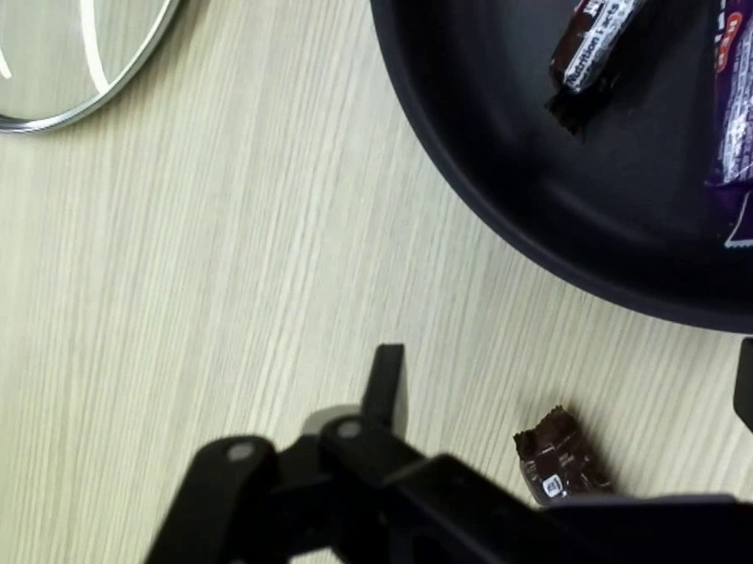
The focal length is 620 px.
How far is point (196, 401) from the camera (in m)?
0.35
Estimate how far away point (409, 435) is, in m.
0.31
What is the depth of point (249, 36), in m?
0.32
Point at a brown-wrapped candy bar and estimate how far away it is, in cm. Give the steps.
Pixel: (565, 466)
Endpoints: (526, 484), (593, 446)
Apparent span = sqrt((593 - 526)^2 + (484 - 446)^2) = 77 px
Actual span: about 3.4 cm
Distance = focal length * actual span / apparent span = 620 * 3.4 / 77 = 27.4 cm
